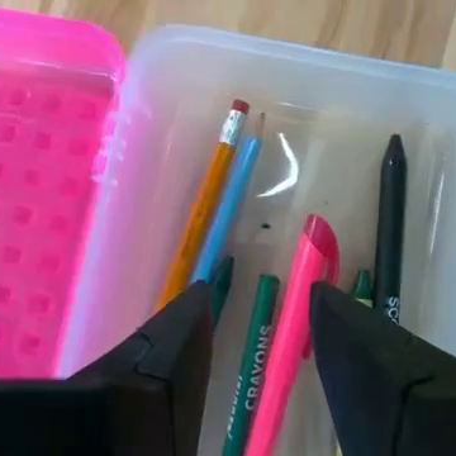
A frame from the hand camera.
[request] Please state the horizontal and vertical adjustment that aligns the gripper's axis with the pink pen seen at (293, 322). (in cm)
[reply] 1.4 to the right, 3.2 down
